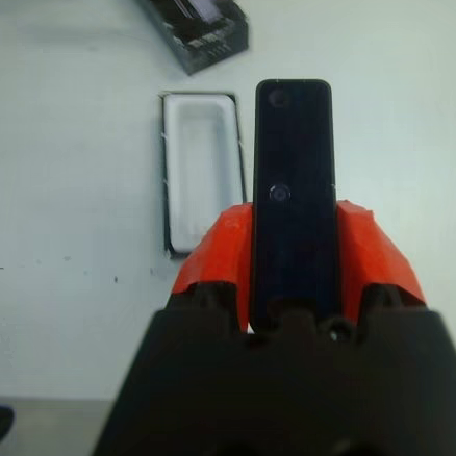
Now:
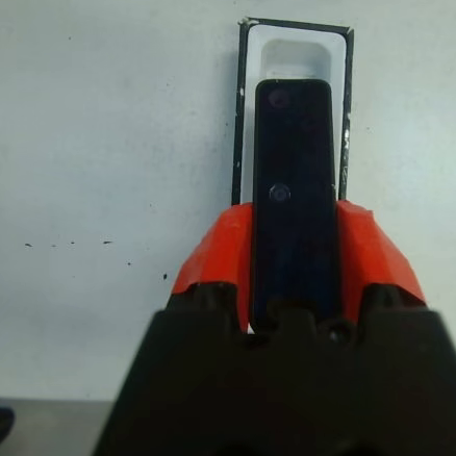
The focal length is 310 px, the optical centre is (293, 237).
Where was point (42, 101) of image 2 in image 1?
[14, 164]
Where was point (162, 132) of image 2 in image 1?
[110, 175]
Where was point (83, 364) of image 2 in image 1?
[51, 366]
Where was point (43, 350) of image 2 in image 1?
[14, 358]
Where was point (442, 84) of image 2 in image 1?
hidden
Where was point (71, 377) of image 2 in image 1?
[40, 379]
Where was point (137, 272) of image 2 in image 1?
[95, 281]
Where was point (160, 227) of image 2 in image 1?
[112, 243]
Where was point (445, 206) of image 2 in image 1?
hidden
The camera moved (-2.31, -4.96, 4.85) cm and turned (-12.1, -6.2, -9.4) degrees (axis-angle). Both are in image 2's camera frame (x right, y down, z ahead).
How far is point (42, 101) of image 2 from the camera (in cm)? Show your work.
In image 1: (14, 164)
Lens distortion: small
Corrected for the turn = (14, 164) rotated by (12.1, 6.2, 9.4) degrees = (69, 57)
Parallax in y = 57 - 101 = -44 px
Pixels from centre = 57 - 237 = -180 px
Depth = (focal length * move down - pixels from centre * move ahead) / parallax = (310 * (-4.96) - (-180) * 4.85) / (-44) = (-1537.6 - (-873)) / (-44) = -664.6 / (-44) = 15.1 cm
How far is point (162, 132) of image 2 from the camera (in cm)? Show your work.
In image 1: (110, 175)
Lens distortion: small
Corrected for the turn = (110, 175) rotated by (12.1, 6.2, 9.4) degrees = (159, 81)
Parallax in y = 81 - 132 = -51 px
Pixels from centre = 81 - 237 = -156 px
Depth = (focal length * move down - pixels from centre * move ahead) / parallax = (310 * (-4.96) - (-156) * 4.85) / (-51) = (-1537.6 - (-756.6)) / (-51) = -781 / (-51) = 15.3 cm
